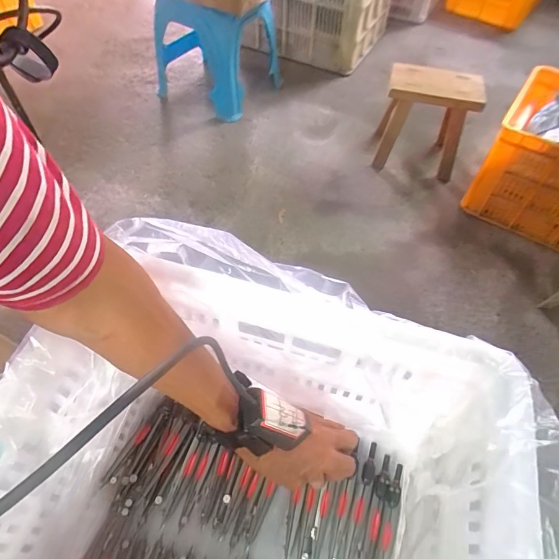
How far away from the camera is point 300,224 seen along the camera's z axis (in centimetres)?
103.9

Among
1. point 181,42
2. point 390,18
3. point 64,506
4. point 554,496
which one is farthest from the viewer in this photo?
point 390,18

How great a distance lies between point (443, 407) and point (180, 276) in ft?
0.802

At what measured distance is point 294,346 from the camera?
1.129 feet

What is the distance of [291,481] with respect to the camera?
1.205 ft

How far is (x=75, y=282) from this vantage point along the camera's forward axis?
220 millimetres

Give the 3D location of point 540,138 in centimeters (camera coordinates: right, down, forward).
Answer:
(54.0, -29.2, 81.6)

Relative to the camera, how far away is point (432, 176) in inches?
42.93

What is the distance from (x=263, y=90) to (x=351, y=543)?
137.2cm

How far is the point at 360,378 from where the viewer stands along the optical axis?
0.354 metres

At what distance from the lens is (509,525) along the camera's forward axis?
0.221 meters

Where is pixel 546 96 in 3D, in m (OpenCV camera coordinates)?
(0.689, -0.471, 1.017)

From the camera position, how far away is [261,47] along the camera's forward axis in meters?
1.390

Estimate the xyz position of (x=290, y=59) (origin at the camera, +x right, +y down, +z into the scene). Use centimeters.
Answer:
(4.4, -83.6, 149.6)

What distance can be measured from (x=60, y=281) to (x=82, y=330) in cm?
5.3

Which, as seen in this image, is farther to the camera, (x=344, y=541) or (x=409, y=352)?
(x=344, y=541)

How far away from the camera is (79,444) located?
5.97 inches

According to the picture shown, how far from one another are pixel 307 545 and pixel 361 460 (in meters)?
0.100

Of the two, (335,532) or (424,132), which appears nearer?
(335,532)

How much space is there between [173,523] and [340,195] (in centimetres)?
87.4

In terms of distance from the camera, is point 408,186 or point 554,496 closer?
point 554,496

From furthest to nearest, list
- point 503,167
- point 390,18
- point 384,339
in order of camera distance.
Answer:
point 390,18, point 503,167, point 384,339

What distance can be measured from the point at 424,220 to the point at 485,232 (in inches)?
6.36
